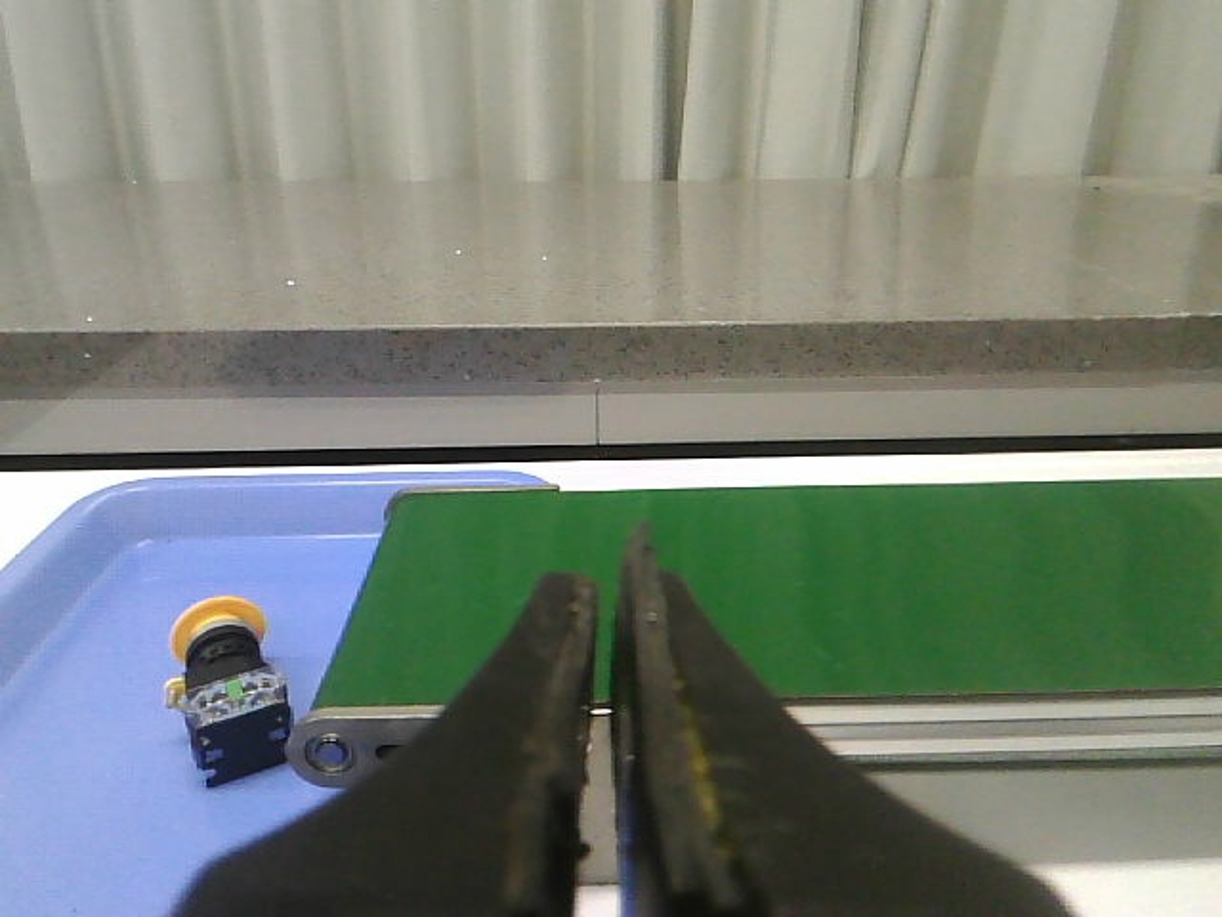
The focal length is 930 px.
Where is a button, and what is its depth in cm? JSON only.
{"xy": [224, 679], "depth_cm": 36.7}
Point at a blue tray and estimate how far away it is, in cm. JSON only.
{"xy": [86, 631], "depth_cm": 44.7}
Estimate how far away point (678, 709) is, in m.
0.08
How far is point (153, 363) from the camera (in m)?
0.59
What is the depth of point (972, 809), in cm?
34.3
